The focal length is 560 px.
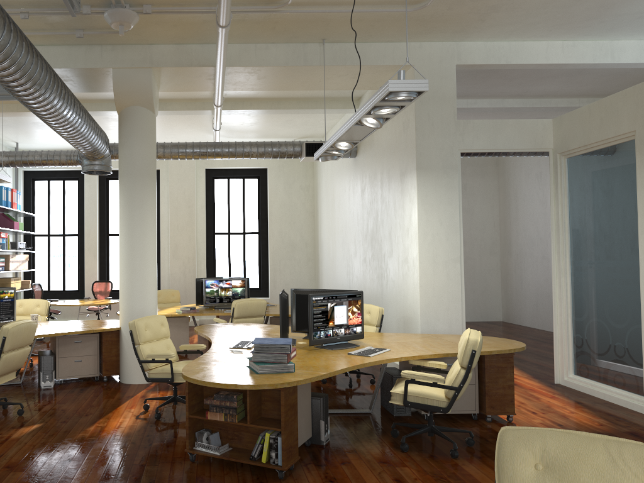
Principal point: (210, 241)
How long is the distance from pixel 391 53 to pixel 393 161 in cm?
156

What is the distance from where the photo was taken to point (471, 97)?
387 inches

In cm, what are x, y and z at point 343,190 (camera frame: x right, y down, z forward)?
(264, -100, 1106)

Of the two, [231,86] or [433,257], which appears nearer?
[433,257]

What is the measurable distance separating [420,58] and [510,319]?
8.99 metres

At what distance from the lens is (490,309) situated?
14053 mm

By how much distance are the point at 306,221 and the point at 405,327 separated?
669cm

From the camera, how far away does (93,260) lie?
1405 cm

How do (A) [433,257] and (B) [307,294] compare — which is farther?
(A) [433,257]

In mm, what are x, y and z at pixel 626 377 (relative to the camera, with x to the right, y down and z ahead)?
(4545, 1482, 6100)

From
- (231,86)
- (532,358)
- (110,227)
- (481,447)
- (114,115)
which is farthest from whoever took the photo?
(110,227)

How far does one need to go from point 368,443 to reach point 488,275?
10.8m

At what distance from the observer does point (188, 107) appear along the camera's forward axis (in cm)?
991

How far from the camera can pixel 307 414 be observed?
485 cm

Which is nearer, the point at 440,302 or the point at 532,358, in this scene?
the point at 440,302

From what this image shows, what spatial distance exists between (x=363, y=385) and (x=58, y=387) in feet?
13.0

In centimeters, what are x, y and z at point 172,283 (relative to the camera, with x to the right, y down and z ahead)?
(-94, 105, 1380)

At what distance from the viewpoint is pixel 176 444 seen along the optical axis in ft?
16.3

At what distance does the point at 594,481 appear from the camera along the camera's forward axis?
73.7 inches

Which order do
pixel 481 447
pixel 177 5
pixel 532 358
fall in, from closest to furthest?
pixel 481 447, pixel 177 5, pixel 532 358

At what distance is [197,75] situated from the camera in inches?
297

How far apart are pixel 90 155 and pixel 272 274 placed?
6573 millimetres

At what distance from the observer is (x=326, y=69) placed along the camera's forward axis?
7384 mm
